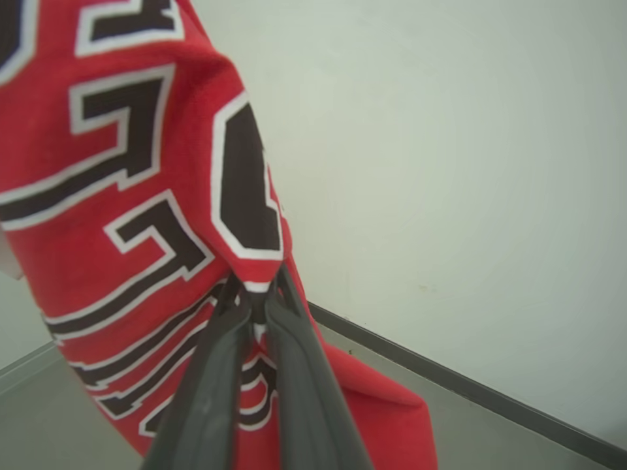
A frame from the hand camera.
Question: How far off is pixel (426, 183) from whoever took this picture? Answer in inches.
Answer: Roughly 21.4 inches from the viewpoint.

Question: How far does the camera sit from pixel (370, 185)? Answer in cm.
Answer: Looks like 60.5 centimeters.

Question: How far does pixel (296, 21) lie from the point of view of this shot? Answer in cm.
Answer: 57.1 centimeters from the camera.

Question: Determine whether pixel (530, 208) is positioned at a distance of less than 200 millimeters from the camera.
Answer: No

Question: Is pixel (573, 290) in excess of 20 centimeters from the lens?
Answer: Yes

